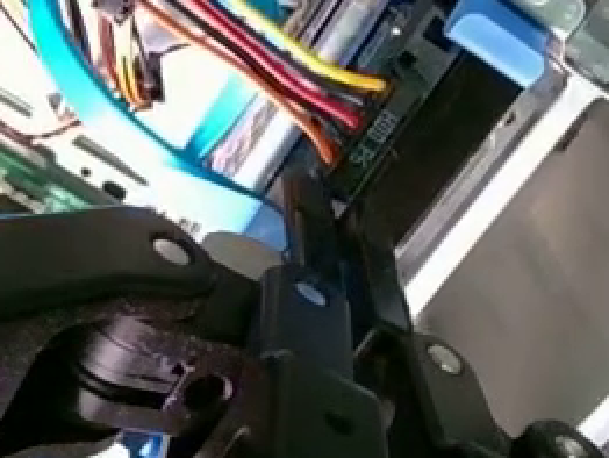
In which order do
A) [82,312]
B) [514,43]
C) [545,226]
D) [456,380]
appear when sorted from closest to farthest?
[82,312] → [456,380] → [514,43] → [545,226]

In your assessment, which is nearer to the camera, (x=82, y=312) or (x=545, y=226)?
(x=82, y=312)

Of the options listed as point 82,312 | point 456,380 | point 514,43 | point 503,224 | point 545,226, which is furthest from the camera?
point 503,224

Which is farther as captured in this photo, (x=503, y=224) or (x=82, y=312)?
(x=503, y=224)

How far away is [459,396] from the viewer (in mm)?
121

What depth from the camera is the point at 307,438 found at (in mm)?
88

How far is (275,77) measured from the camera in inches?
6.26

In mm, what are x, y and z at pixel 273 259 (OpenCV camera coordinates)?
(-5, 5, 140)

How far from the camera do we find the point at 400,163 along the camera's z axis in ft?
0.548

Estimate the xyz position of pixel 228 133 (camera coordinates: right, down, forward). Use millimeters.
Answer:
(-20, -25, 244)

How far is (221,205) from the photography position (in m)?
0.155

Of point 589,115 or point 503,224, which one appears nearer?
point 589,115

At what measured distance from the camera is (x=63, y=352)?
10.5 centimetres

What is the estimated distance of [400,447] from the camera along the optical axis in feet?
0.373

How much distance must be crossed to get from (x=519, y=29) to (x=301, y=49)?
1.40 inches

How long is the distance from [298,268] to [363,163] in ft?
0.121

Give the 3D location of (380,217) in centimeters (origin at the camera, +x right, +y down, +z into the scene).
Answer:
(1.3, -0.2, 16.6)

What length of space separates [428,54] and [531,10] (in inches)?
0.71

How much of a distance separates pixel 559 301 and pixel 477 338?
0.132 ft

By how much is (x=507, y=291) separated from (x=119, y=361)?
20.1cm

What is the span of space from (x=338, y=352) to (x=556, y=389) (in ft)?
0.439

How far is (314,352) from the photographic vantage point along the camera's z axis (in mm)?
109

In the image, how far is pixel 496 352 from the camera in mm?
275
